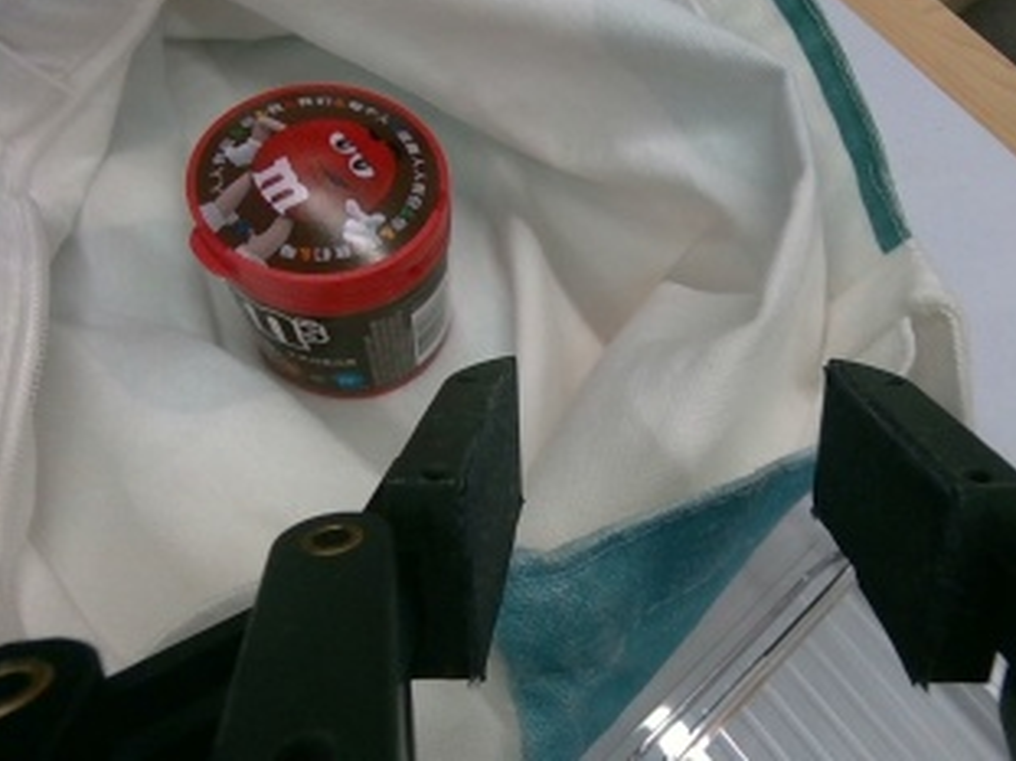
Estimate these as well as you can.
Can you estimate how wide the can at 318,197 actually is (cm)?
6.1
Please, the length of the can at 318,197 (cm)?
8.7
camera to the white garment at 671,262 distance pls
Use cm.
22.4
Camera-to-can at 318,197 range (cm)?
17.2
